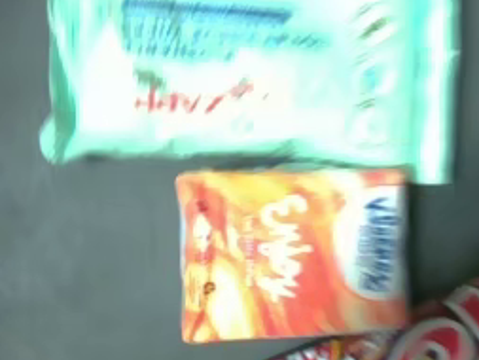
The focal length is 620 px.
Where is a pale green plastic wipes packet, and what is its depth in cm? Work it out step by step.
Position in the image: (258, 35)
Edges: (51, 28), (457, 49)
Size in the image = sqrt((457 - 51)^2 + (49 - 28)^2) = 407 px
True size ≈ 13.0 cm
Depth = focal length * true size / size in the image = 620 * 13.0 / 407 = 19.8 cm
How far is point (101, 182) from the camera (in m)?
0.21
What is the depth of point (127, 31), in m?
0.18
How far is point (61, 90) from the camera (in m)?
0.19
